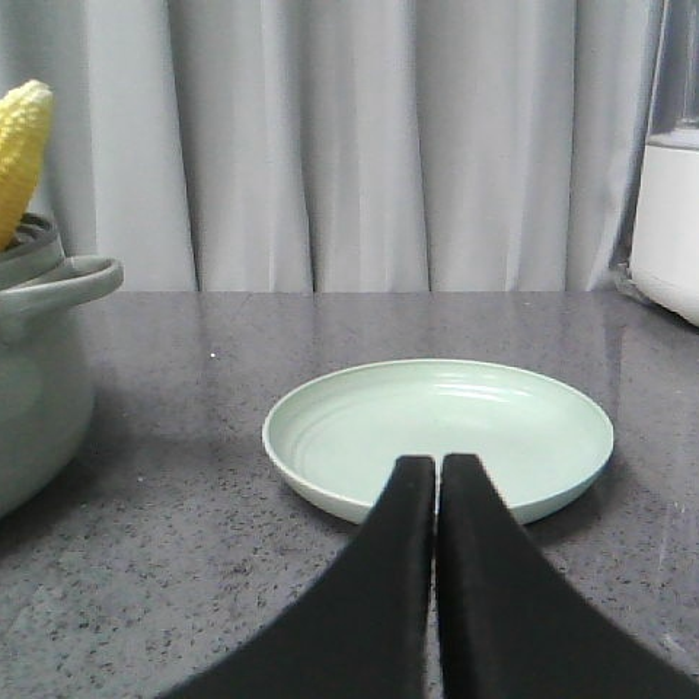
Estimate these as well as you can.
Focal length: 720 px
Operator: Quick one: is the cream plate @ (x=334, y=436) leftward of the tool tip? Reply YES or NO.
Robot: YES.
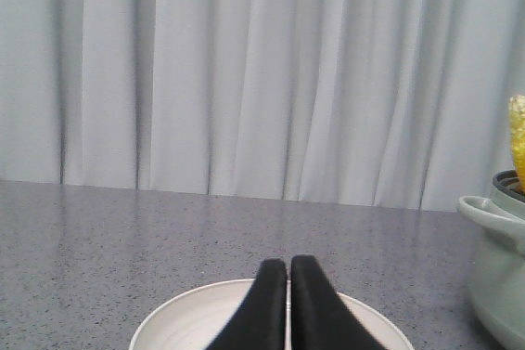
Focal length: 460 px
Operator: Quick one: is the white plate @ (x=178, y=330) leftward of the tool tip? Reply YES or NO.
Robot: YES.
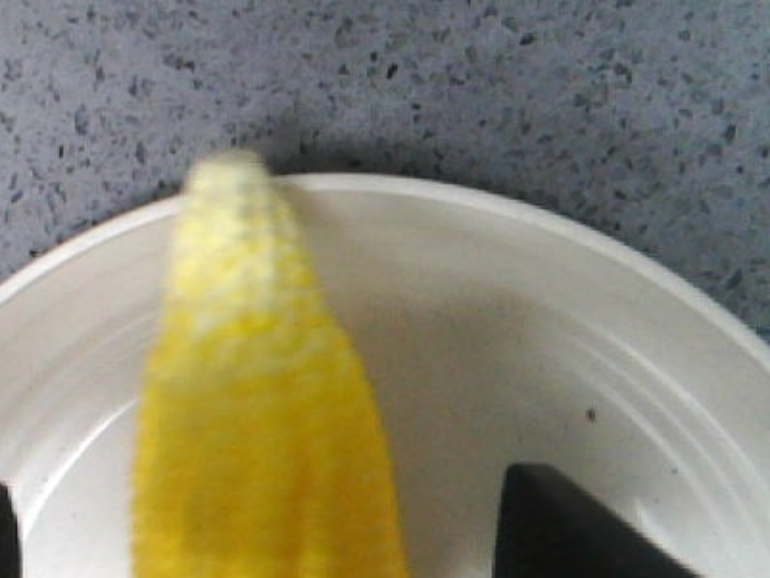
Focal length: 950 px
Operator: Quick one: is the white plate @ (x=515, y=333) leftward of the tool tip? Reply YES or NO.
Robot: NO.
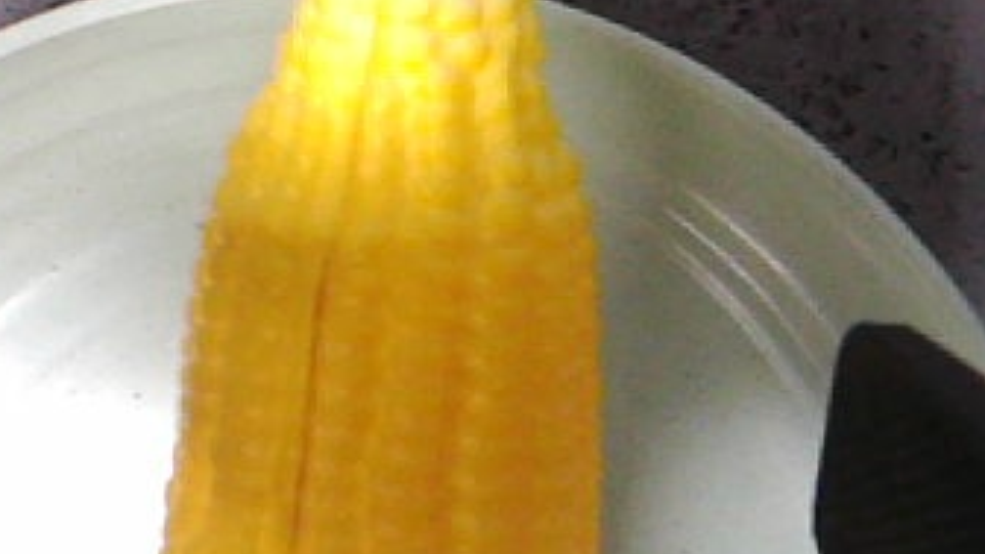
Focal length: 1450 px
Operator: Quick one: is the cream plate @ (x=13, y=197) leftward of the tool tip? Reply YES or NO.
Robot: YES.
